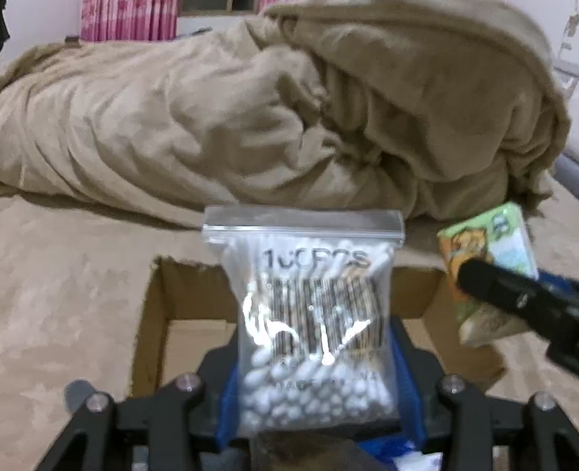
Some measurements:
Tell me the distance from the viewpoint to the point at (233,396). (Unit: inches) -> 3.1 inches
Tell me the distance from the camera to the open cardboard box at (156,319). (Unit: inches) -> 8.6 inches
